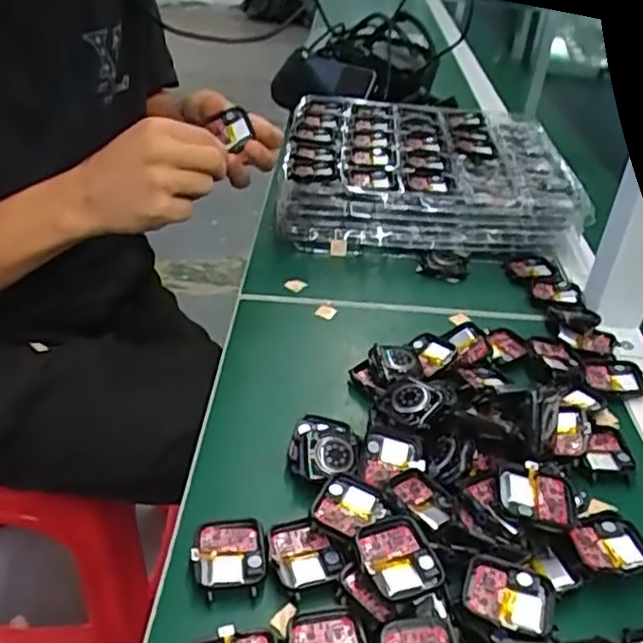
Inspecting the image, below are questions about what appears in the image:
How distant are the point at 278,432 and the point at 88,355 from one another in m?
0.313

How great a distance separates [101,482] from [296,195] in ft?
1.110

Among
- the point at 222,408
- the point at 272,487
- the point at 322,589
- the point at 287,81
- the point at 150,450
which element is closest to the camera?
the point at 322,589

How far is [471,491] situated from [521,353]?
18.4 centimetres

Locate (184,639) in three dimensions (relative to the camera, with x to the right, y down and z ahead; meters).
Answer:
(-0.065, 0.152, 0.325)

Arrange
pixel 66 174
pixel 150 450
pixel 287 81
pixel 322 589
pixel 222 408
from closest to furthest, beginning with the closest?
pixel 322 589
pixel 222 408
pixel 66 174
pixel 150 450
pixel 287 81

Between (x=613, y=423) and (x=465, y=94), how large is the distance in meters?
0.693

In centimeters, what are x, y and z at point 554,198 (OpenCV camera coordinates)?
(21.6, -11.4, 63.1)

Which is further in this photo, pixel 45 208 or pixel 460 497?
pixel 45 208

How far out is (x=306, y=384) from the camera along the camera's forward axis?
0.483 metres

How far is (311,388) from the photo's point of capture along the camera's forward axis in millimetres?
479

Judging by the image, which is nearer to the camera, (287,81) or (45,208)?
(45,208)

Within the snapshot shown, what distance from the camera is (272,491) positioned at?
1.319 ft

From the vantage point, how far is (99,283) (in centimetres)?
76.0

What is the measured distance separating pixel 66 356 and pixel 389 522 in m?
0.426

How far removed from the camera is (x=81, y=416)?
0.632 metres

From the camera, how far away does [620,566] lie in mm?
361

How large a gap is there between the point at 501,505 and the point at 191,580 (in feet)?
0.554

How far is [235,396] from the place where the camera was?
0.473 meters

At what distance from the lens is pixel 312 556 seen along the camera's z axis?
36.9cm

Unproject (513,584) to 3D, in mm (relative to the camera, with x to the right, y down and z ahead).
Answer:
(95, 131, 336)

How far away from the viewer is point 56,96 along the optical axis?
2.169ft

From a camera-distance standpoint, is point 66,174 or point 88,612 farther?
point 88,612
